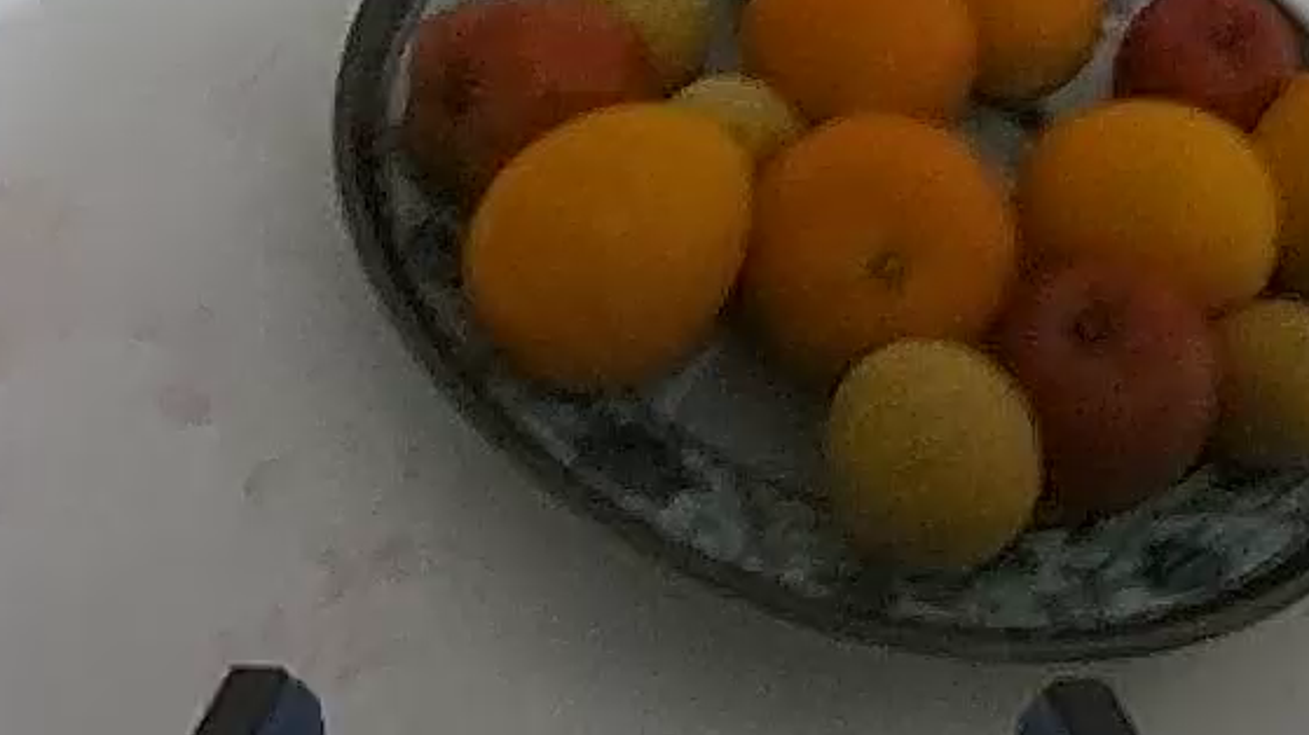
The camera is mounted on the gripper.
Q1. If the large orange near (607, 237) is struck on the side facing toward the small yellow fruit near (1284, 373), which way does it get knocked from the camera's view, left or right?
a) right
b) left
A1. b) left

Q2. If the robot pushed the yellowish fruit near (933, 459) sideways toward the small yellow fruit near (1284, 373), would it push to the left or right, as seen by the camera?
a) right
b) left
A2. a) right

Q3. If a gradient fades the image to black at its bottom edge, which of the small yellow fruit near (1284, 373) or the large orange near (607, 237) would be dimmed more?
a) the small yellow fruit
b) the large orange
A3. a) the small yellow fruit

Q4. Reading the image from right to left, which do you come to first, the large orange near (607, 237) or the yellowish fruit near (933, 459)?
a) the yellowish fruit
b) the large orange
A4. a) the yellowish fruit

Q5. Which of the small yellow fruit near (1284, 373) or the large orange near (607, 237) leaves more empty space between itself and the bottom of the image?
a) the large orange
b) the small yellow fruit
A5. a) the large orange

